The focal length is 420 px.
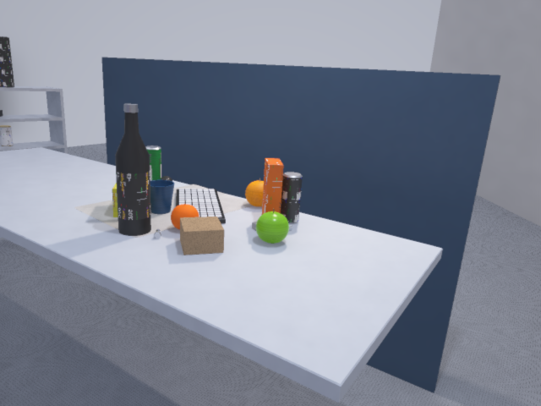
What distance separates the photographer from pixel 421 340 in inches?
59.10

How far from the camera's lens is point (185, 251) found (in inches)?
35.56

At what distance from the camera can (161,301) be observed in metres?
0.721

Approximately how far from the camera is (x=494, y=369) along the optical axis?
5.480 feet

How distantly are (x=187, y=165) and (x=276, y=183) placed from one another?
0.986 meters

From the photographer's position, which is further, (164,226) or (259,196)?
(259,196)

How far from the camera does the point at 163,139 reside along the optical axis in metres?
2.014

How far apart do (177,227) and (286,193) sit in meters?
0.298

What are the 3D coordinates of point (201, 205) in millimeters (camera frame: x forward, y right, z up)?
(1200, -197, -6)

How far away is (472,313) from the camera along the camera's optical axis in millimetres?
2077

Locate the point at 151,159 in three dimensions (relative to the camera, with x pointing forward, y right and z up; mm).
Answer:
(1379, -390, 143)

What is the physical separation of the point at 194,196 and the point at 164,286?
0.537 meters

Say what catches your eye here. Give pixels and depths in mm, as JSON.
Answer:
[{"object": "bottle", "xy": [133, 178], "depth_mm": 953}, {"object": "can", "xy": [291, 196], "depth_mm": 1117}, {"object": "cup", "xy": [161, 196], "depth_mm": 1132}, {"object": "box", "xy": [272, 185], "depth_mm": 1073}]

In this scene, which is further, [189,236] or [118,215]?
[118,215]

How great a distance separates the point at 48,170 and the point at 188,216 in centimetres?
83.4

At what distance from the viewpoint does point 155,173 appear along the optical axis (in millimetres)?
1396

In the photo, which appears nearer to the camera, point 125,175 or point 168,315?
point 168,315

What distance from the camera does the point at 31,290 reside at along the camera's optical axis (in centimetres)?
202.9
